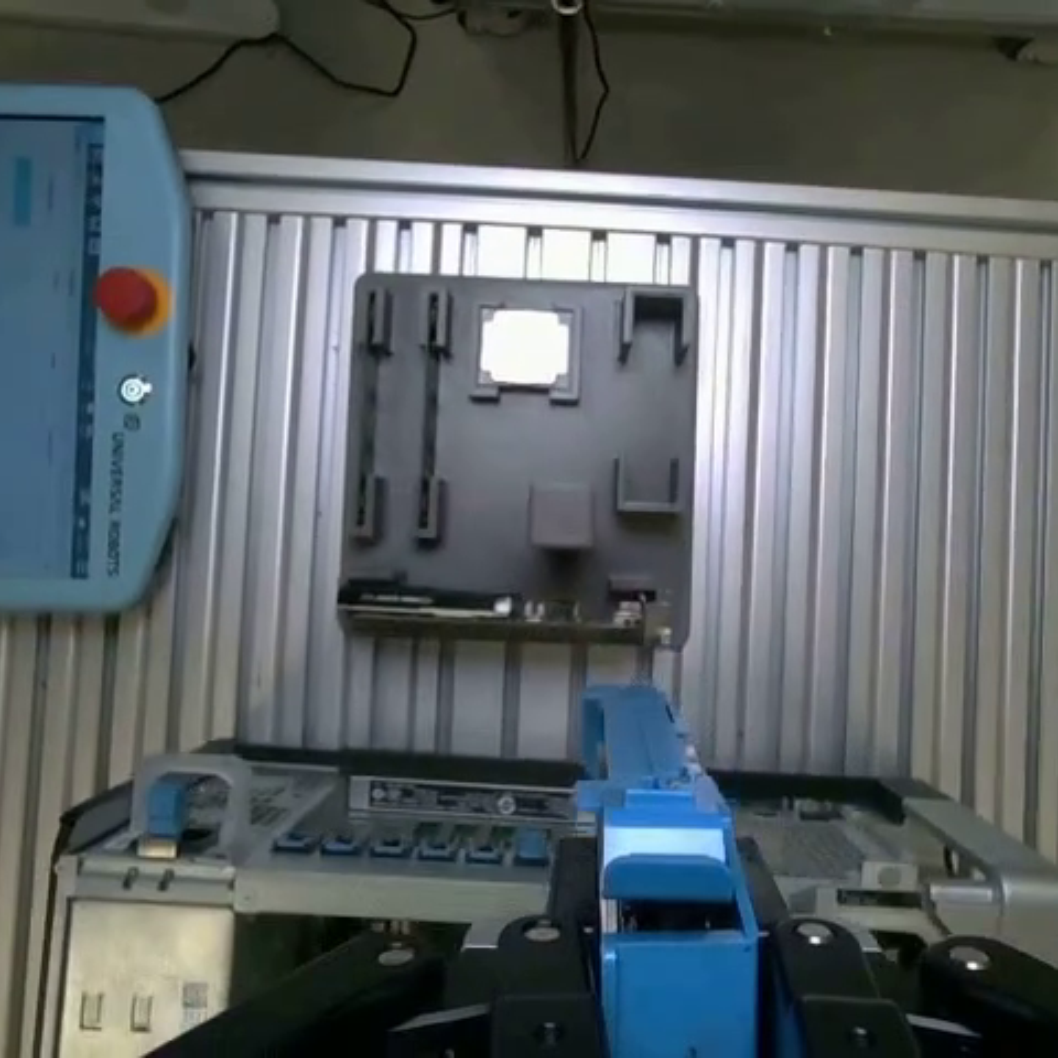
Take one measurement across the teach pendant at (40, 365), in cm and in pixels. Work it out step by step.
True size ≈ 29.4 cm
Edges: (40, 87), (40, 611)
Size in pixels = 611 - 87 = 524 px
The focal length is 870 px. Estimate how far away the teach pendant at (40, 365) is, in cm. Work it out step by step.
Depth = focal length · true size / size in pixels = 870 · 29.4 / 524 = 48.8 cm
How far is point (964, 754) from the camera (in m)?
0.520
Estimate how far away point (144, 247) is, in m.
0.477
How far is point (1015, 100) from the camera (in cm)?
139.2
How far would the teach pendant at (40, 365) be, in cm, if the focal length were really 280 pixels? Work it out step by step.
Depth = focal length · true size / size in pixels = 280 · 29.4 / 524 = 15.7 cm
